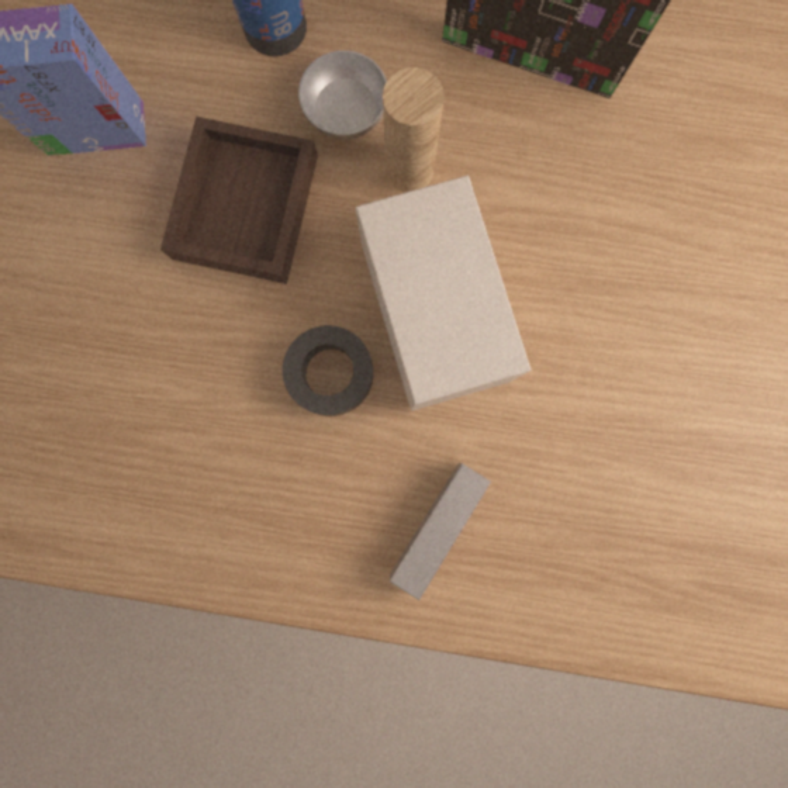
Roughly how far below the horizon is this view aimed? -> 84°.
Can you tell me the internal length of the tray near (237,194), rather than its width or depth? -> 3.0 in.
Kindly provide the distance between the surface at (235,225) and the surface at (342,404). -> 5.5 in.
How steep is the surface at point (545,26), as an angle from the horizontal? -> 90°.
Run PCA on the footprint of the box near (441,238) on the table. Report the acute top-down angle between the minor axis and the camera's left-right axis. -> 17°.
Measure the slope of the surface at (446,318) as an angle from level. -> 0°.
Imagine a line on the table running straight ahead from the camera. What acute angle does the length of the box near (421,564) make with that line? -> 32°.
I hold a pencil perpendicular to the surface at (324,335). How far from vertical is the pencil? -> 0°.
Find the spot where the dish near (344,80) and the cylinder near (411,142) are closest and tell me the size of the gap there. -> 0.6 in.
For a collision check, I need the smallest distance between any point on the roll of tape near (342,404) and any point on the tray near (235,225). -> 1.5 in.
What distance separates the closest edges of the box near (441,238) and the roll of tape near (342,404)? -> 0.6 in.
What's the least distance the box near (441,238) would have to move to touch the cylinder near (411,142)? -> 1.0 in.
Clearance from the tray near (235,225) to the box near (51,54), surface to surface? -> 1.5 in.
